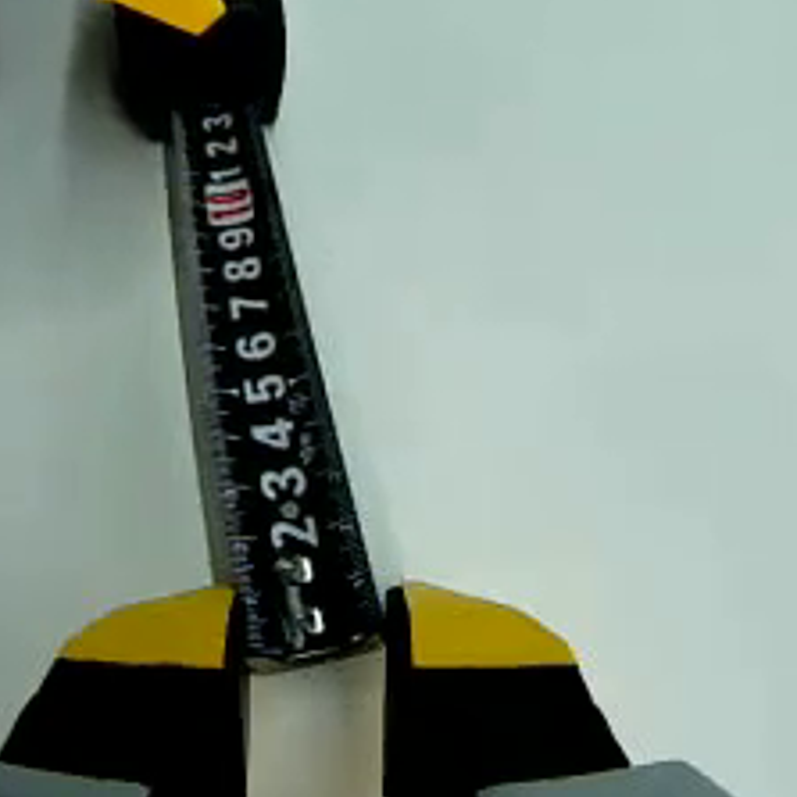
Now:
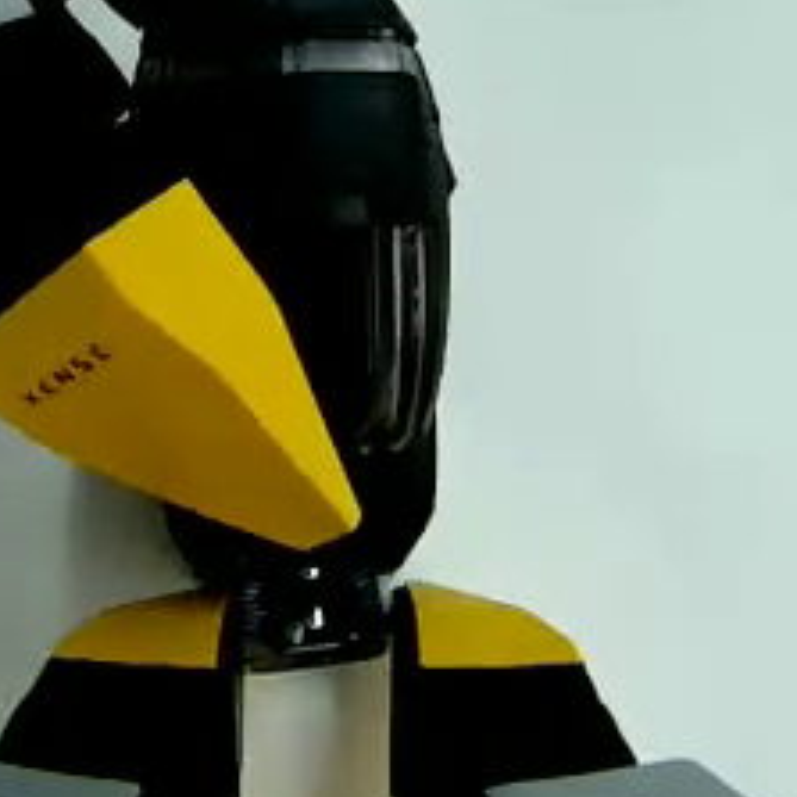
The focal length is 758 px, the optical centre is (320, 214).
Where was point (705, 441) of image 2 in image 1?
[511, 65]
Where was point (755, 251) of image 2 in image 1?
out of view
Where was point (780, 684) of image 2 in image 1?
[585, 206]
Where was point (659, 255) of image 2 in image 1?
out of view
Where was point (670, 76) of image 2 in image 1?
out of view
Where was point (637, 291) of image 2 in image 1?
out of view
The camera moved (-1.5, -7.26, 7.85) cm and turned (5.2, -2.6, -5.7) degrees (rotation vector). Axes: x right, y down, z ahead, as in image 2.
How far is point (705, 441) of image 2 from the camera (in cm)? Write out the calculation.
Same point in image 1: (511, 65)
Lens distortion: too large to triangulate
Depth by eye ≈ 15.5 cm
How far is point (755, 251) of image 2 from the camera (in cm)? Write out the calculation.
Same point in image 1: out of view, so can't triangulate
Depth by eye ≈ 20.1 cm
